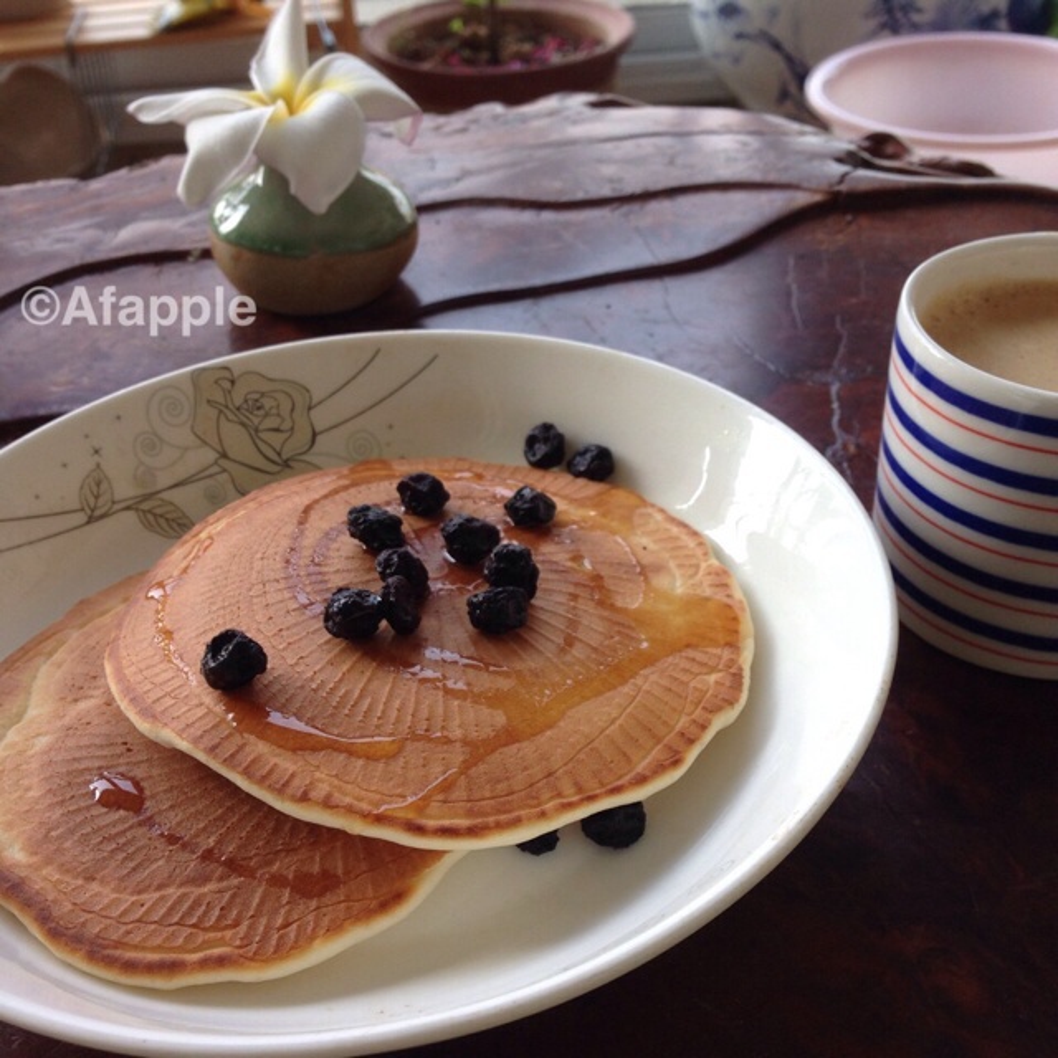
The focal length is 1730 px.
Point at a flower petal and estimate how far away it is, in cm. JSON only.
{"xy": [190, 104], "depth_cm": 49.5}
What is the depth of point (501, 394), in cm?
44.4
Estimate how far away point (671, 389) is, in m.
0.425
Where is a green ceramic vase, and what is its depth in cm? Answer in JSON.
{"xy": [313, 243], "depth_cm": 50.0}
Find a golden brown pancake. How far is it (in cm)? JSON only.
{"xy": [445, 678], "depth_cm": 34.6}
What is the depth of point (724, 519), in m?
0.404
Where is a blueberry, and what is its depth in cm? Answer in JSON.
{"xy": [232, 660], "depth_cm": 33.6}
